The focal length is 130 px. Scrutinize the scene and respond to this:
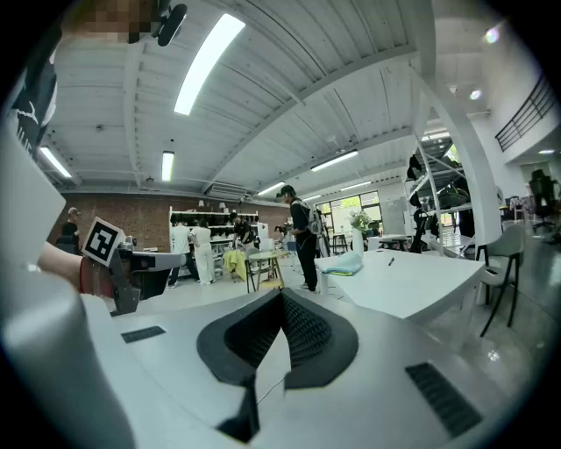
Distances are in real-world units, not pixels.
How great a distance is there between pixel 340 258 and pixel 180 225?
3.450m

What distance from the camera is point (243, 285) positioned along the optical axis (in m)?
2.643

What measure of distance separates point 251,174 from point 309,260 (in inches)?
128.11

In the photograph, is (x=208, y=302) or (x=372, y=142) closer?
(x=208, y=302)

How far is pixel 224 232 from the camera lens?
4.122 meters

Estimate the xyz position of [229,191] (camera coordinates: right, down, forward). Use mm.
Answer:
(-1783, -1120, 4339)

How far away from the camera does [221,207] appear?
4222mm

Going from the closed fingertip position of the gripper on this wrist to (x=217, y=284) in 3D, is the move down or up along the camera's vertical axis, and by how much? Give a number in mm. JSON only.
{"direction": "down", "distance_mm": 1340}

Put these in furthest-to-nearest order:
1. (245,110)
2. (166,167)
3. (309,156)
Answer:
(309,156), (166,167), (245,110)

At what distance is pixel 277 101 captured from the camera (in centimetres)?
157.7

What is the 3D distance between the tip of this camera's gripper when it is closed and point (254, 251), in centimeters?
235.6

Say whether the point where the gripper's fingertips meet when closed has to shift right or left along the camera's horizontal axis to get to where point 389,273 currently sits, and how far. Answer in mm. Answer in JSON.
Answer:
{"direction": "right", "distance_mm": 477}

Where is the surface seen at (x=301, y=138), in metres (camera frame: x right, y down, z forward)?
(0.423, -1.810, 2.497)

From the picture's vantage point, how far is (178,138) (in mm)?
1882

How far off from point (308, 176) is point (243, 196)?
2.534 meters

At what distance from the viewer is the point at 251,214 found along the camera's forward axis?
16.397 feet

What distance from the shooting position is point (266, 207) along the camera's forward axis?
563.4 centimetres

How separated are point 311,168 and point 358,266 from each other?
3110 mm

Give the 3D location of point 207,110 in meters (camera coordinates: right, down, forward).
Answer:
(-1.126, -1.744, 1.500)

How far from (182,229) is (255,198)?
9.990 ft

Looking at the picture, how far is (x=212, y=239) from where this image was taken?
3.760 meters

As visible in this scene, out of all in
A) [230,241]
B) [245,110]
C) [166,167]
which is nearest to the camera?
[245,110]

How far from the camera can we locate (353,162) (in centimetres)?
353.7

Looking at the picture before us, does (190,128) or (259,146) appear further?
(259,146)

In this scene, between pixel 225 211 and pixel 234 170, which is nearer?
pixel 234 170

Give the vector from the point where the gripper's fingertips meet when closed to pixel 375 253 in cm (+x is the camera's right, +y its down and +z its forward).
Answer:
(70.6, 16.1, 74.4)

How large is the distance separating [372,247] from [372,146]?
2.333 meters
